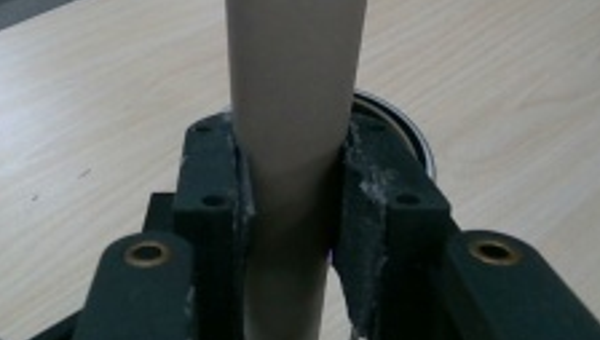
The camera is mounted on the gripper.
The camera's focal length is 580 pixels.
The z-distance from the camera to the point at 41,287 is 12.1 inches.
From the lens, the point at 365,298 is about 3.4 inches away.
As for the point at 49,287 and the point at 218,202, the farther away is the point at 49,287.
The distance between the lens and the point at 116,111 is 16.1 inches.
For the point at 1,175 versus the point at 202,52, the deeper object is the point at 202,52.
As the crow flies, the point at 116,111 to the point at 218,202 is 13.9 inches.
